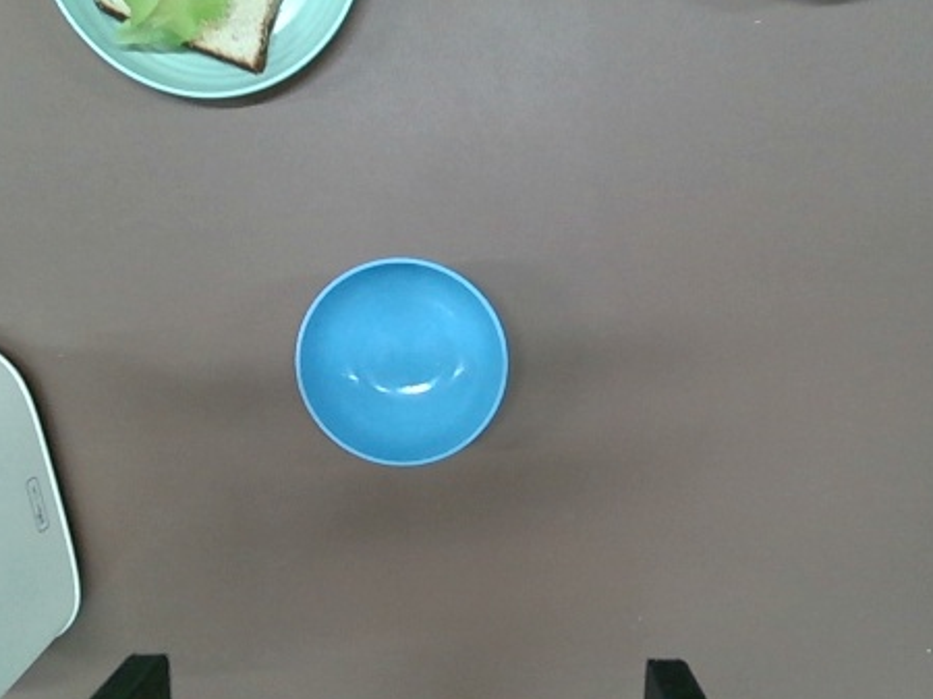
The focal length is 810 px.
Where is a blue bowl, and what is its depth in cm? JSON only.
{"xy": [403, 347], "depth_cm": 54.8}
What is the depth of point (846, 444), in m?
0.576
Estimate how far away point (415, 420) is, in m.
0.547
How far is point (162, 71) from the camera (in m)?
0.499
